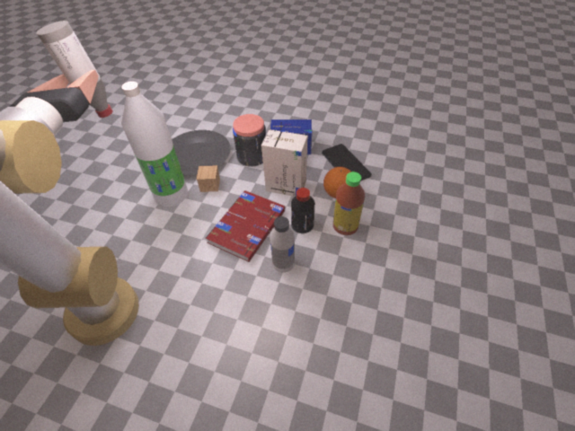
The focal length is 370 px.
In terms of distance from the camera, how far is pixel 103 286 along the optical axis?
0.633 m

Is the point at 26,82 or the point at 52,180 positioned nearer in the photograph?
the point at 52,180

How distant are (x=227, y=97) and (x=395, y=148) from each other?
0.584 meters

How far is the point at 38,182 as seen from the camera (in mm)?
519

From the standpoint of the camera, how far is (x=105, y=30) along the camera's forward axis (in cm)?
158.5

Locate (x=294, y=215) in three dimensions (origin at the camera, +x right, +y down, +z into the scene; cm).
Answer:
(1.5, -0.1, 82.8)

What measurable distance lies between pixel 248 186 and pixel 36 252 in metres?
0.543

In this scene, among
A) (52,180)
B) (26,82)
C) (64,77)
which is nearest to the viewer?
(52,180)

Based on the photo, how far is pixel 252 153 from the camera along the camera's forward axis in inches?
38.36

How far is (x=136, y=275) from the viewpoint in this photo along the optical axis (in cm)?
80.4

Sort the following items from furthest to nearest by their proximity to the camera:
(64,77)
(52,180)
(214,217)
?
(214,217) → (64,77) → (52,180)

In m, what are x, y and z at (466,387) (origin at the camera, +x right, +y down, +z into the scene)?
(0.316, 0.303, 0.646)

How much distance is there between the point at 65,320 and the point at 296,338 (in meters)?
0.444

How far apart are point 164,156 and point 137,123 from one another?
3.89 inches

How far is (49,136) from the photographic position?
54.7cm

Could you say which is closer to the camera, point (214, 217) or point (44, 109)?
point (44, 109)

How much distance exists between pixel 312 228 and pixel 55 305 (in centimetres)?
53.0

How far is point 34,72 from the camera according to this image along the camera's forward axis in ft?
4.497

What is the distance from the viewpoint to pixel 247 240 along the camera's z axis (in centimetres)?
83.5

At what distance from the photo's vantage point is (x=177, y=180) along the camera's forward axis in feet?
2.919

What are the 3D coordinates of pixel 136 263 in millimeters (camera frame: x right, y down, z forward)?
(-340, 108, 823)

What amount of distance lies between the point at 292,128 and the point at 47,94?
22.56 inches

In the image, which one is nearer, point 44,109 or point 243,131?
point 44,109
